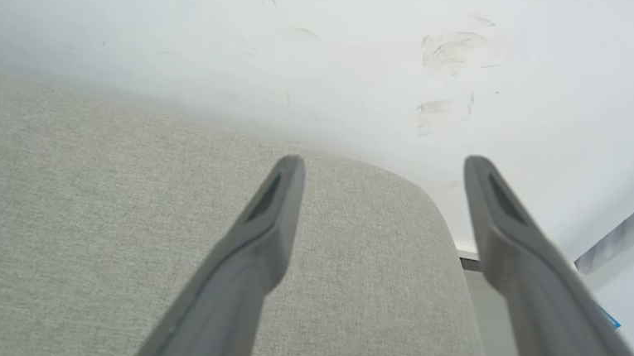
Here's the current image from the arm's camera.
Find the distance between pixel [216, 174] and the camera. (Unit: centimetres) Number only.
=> 38.4
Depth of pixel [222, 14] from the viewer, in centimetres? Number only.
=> 49.0
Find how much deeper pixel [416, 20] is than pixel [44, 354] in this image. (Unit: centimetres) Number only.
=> 22.2
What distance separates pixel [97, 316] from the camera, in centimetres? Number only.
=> 27.4
